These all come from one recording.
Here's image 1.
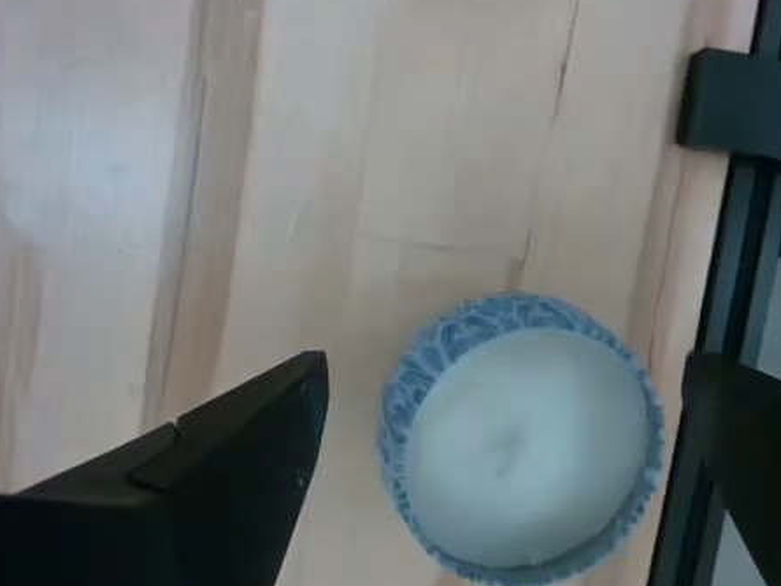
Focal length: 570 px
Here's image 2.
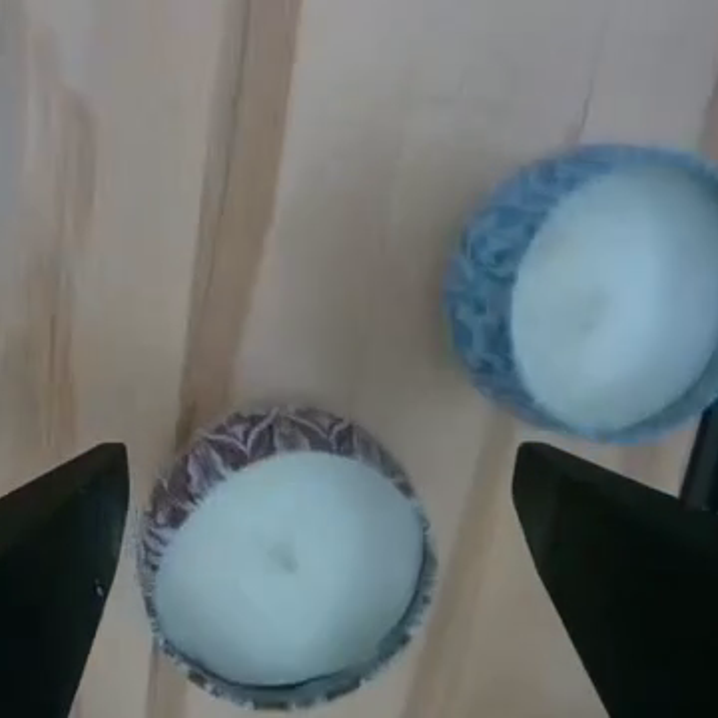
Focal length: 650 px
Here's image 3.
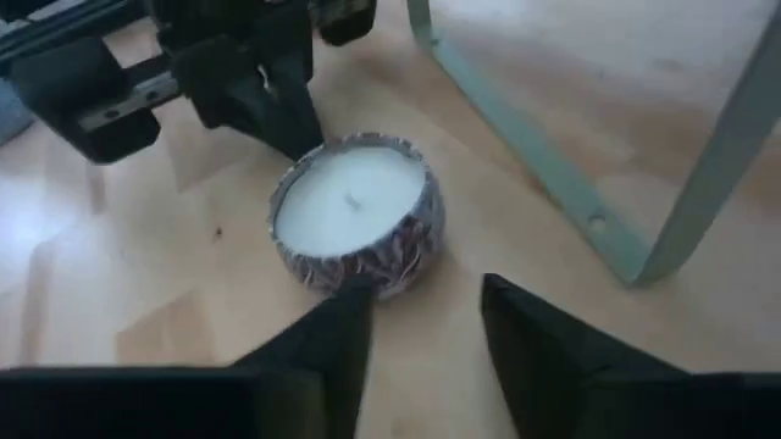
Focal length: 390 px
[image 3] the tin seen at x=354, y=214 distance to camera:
12.9 centimeters.
